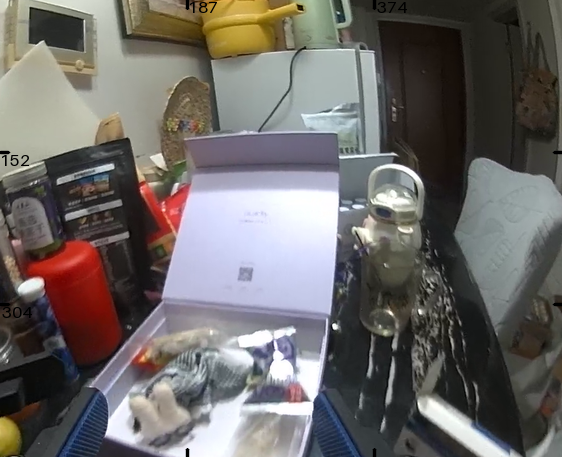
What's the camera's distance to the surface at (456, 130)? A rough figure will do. The surface at (456, 130) sits about 337 centimeters away.
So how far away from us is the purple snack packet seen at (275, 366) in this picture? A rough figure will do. It's about 32 centimeters away.
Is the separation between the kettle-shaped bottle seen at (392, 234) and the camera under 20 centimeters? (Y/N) N
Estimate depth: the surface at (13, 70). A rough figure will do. Approximately 43 centimeters.
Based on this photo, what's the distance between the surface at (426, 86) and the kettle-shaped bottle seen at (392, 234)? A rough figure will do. My estimate is 352 centimeters.
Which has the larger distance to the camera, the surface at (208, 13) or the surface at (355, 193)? The surface at (208, 13) is more distant.
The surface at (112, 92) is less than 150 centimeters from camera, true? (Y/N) Y
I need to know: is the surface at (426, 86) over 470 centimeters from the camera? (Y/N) N
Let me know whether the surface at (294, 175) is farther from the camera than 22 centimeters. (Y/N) Y
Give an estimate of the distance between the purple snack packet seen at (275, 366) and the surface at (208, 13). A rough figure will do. Roughly 105 centimeters in a straight line.
